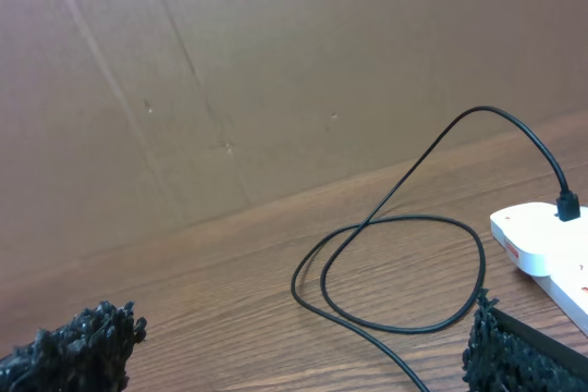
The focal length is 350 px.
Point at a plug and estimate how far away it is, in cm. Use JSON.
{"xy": [566, 201], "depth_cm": 28.7}
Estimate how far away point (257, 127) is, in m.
0.608
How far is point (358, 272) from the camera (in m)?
0.404
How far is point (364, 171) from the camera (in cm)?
63.8
